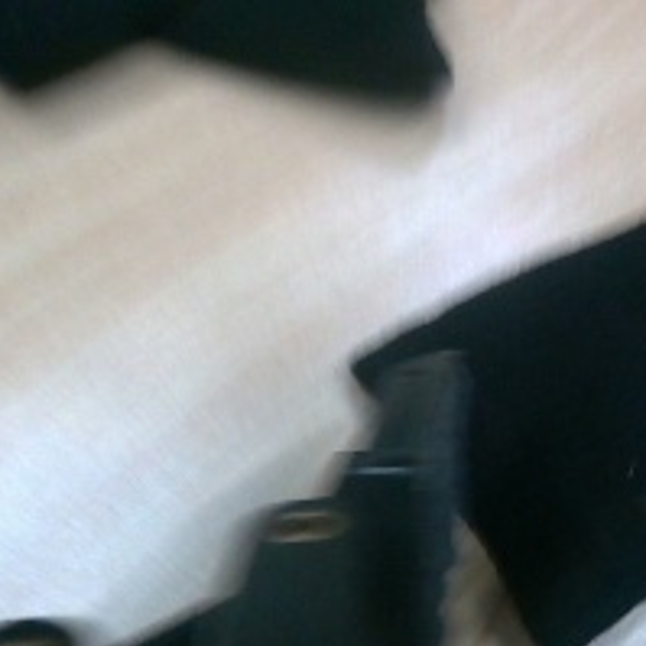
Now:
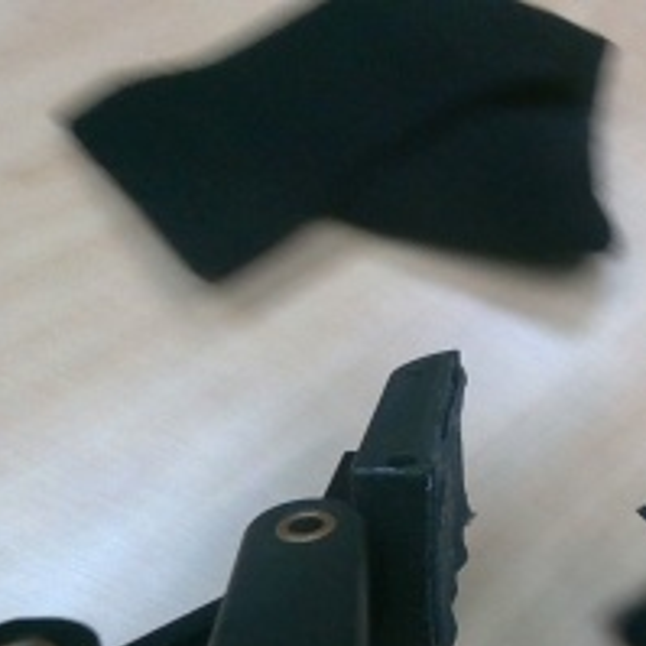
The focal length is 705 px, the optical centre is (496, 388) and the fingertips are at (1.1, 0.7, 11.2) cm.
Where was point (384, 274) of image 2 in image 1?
[211, 101]
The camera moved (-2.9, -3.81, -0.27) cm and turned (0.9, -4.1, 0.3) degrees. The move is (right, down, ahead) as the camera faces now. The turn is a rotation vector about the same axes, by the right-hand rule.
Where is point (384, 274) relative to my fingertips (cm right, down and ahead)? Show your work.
Match in image 1: (211, 101)
Lens distortion: small
Corrected for the turn = (211, 101) rotated by (-0.9, 4.1, -0.3) degrees = (268, 122)
Shift in y = 122 - 274 = -152 px
Pixels from centre = 122 - 388 = -266 px
Depth = (focal length · move down - pixels from centre · move ahead) / shift = (705 · (-3.81) - (-266) · (-0.27)) / (-152) = (-2686.05 - 71.82) / (-152) = -2757.87 / (-152) = 18.1 cm
Right of the camera = (x - centre x) · depth / focal length = (384 - 496) · 18.1 / 705 = -2.9 cm
Down from the camera = (y - centre y) · depth / focal length = (274 - 388) · 18.1 / 705 = -2.9 cm
Offset = (right, down, depth) - fingertips = (-2.9, -2.9, 18.1) - (1.1, 0.7, 11.2) = (-4.0, -3.6, 6.9) cm
Between the fingers? no
